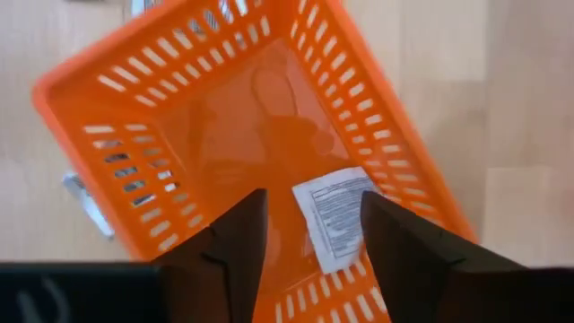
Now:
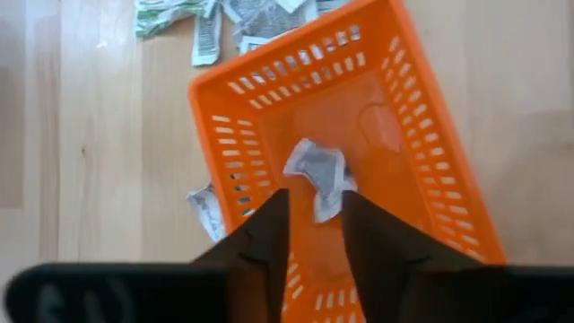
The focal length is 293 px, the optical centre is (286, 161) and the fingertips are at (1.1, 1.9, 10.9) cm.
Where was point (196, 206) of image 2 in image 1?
[78, 190]
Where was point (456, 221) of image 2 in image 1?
[403, 189]
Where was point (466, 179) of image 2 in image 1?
[414, 146]
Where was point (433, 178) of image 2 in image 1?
[370, 148]
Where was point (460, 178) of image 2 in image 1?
[406, 144]
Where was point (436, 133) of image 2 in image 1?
[370, 99]
